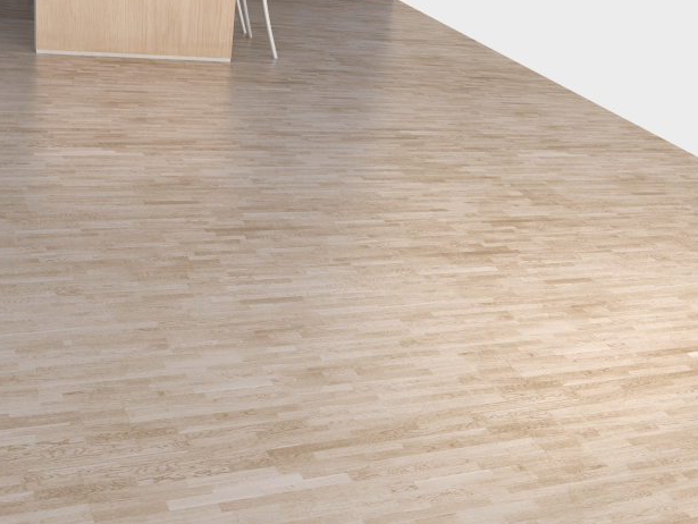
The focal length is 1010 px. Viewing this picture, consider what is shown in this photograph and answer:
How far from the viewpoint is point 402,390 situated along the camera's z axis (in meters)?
2.64

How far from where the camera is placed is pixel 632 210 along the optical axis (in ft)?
13.9

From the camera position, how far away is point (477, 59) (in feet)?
21.6

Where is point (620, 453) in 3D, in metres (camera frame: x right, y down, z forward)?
(0.68, 0.48, 2.49)

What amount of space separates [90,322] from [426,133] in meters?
2.48

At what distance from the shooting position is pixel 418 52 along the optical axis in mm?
6510

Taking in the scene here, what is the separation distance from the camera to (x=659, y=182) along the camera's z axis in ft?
15.3

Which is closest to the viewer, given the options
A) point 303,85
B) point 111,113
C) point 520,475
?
point 520,475

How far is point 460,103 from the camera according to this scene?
5.47m

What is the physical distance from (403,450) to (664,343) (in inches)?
44.6

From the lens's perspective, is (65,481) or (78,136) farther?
(78,136)

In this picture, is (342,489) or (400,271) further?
(400,271)

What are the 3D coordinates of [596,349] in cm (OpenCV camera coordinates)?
(75, 27, 299)

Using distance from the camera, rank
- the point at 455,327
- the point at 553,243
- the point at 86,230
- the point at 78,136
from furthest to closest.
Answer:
the point at 78,136
the point at 553,243
the point at 86,230
the point at 455,327

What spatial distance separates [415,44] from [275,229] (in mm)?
3545

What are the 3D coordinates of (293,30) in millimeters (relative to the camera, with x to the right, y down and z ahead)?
(-356, -1502, 6595)

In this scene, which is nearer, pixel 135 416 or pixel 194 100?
pixel 135 416

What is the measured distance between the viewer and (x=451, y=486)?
2281mm

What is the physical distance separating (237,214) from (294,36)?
3.08m

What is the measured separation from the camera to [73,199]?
11.6 feet

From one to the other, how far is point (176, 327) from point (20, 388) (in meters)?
0.49

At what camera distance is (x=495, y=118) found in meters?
5.29

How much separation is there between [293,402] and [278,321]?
43cm
